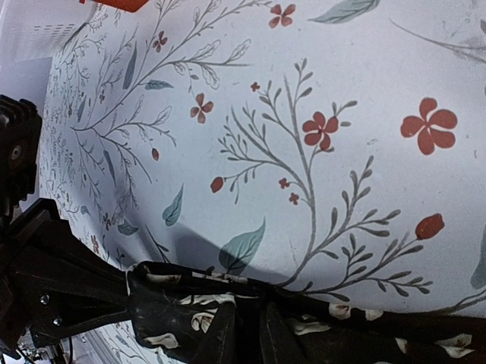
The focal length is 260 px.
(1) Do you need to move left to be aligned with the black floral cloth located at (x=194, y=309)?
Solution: Yes
